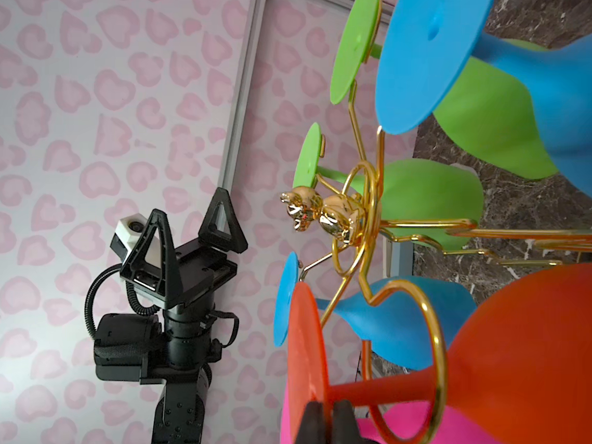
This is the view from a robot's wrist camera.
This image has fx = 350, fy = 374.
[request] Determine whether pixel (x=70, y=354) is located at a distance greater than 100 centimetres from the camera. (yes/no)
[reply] No.
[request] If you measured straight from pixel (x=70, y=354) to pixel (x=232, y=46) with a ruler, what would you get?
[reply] 67.8 centimetres.
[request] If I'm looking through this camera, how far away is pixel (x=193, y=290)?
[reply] 37.0 centimetres.
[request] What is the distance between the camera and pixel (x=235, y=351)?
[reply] 80.1 centimetres.
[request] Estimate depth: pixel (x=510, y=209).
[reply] 45.5 centimetres.
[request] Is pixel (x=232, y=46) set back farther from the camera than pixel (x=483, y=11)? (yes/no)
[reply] Yes.
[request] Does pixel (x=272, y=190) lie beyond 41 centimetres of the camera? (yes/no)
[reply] Yes.
